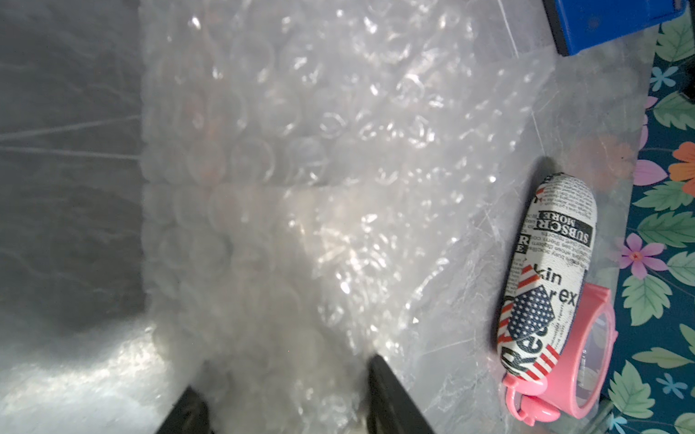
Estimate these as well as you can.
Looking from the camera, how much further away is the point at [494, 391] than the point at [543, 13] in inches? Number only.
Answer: 1.7
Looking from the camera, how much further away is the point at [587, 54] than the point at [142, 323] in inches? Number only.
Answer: 7.9
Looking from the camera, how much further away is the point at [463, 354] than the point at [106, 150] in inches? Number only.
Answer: 6.3
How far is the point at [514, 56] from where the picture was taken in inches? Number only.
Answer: 8.8
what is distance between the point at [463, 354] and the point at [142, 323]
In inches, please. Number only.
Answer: 8.6
